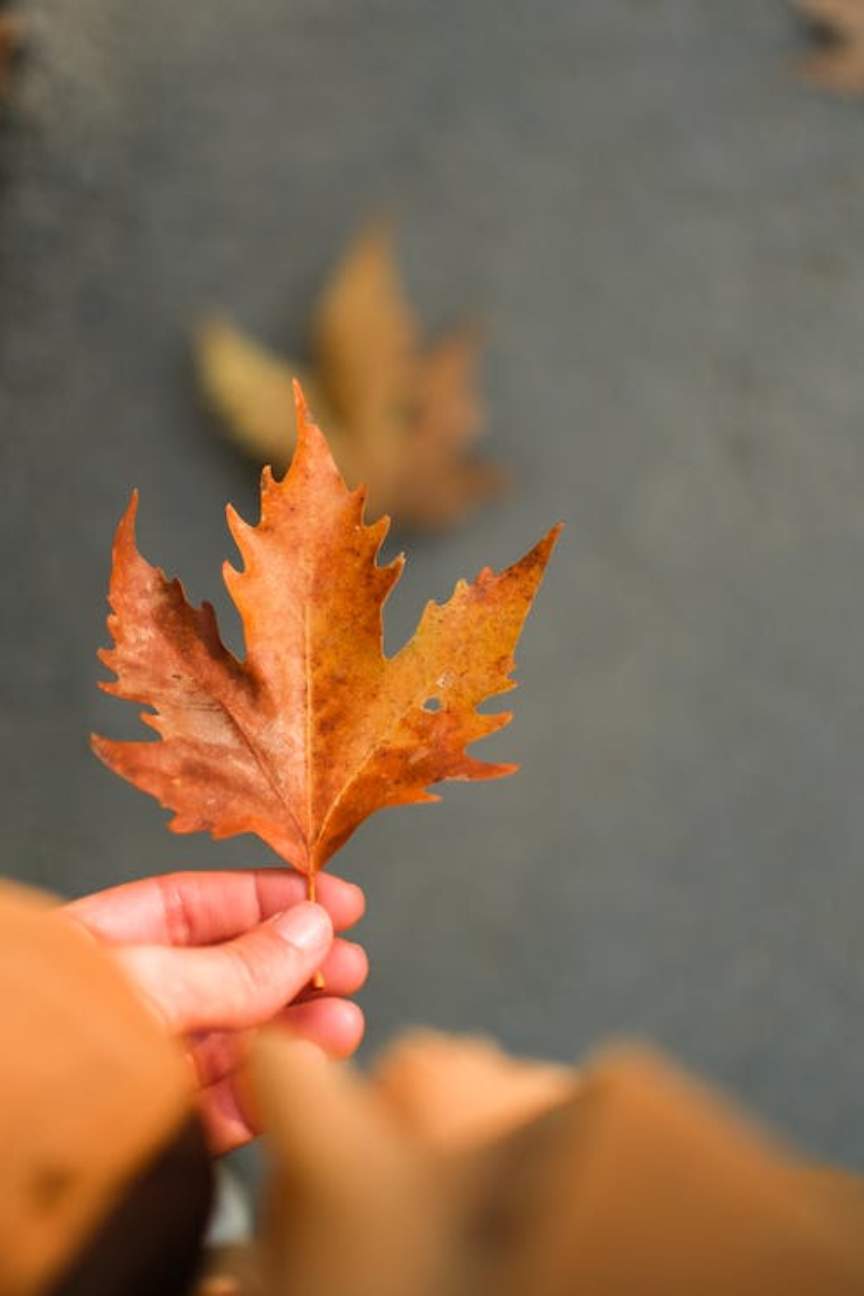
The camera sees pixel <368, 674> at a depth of 42 cm.
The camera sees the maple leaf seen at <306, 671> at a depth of 42 cm.
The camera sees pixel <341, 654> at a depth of 42 cm.
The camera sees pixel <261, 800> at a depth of 43 cm.
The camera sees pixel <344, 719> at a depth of 42 cm.
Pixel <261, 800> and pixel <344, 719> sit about 3 cm from each other.
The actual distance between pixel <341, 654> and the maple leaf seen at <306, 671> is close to 1 cm.
